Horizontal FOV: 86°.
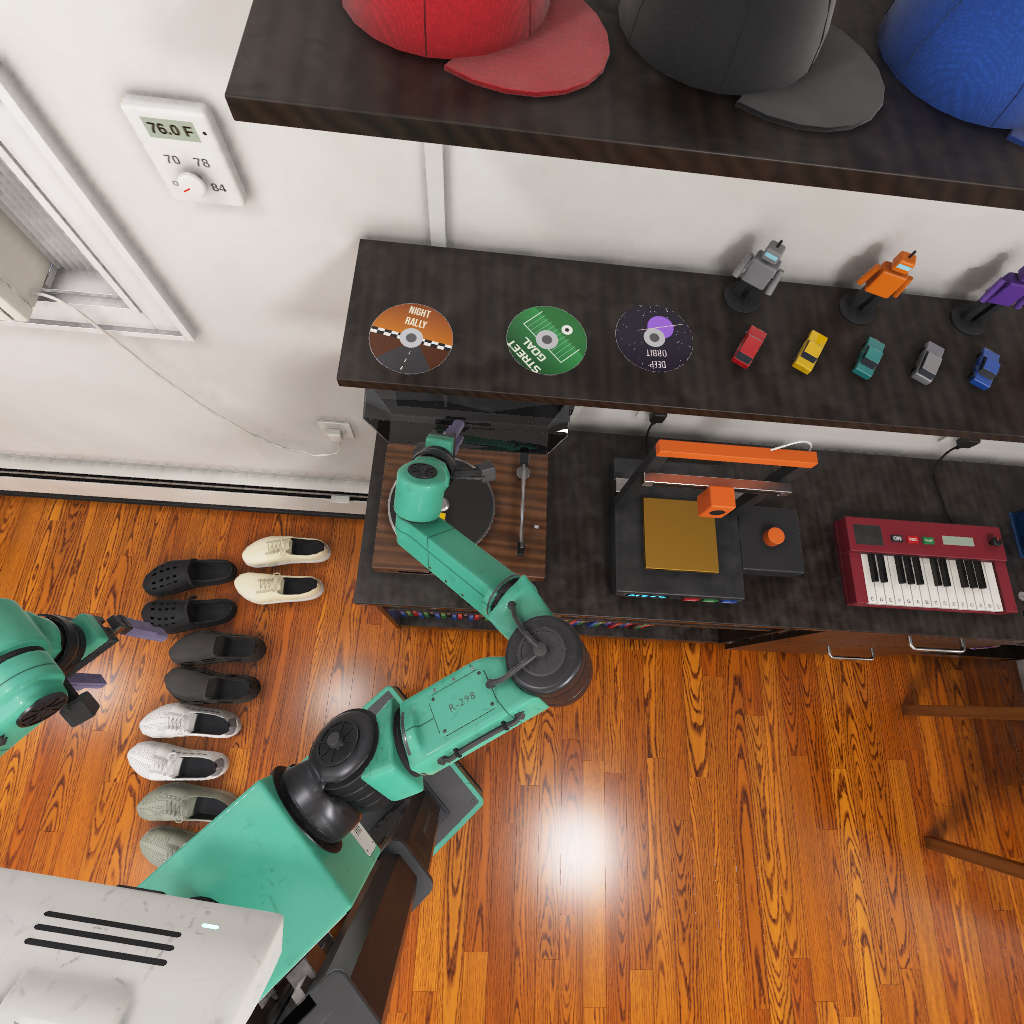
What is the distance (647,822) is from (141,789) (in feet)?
5.266

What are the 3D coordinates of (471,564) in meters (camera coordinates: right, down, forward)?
(-0.052, 0.068, 0.707)

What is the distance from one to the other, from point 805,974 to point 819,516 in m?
1.464

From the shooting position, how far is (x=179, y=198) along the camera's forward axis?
770 mm

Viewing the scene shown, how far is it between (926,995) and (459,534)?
222.3cm

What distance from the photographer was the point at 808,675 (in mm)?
1995

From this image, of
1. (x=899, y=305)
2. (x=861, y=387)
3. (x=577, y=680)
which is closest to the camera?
(x=577, y=680)

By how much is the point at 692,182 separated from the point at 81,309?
1090mm

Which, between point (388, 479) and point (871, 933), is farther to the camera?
point (871, 933)

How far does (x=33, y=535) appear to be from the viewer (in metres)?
1.916

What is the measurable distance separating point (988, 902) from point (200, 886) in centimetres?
244.7

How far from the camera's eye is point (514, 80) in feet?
1.393

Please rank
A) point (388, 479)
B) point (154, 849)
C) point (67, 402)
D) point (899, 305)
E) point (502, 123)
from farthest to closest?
point (154, 849) → point (67, 402) → point (388, 479) → point (899, 305) → point (502, 123)

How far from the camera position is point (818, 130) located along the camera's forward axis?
17.33 inches

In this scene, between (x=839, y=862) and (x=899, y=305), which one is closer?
(x=899, y=305)

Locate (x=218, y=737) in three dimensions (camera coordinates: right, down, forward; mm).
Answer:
(-932, 716, 1741)

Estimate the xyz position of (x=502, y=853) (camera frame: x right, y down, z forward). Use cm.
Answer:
(-3.0, 107.9, 173.1)

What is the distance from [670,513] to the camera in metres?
1.275

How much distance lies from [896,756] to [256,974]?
2249 mm

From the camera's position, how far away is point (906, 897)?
1791 mm

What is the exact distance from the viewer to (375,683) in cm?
185.9

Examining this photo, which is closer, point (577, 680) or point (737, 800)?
point (577, 680)

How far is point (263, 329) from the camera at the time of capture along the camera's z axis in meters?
1.083
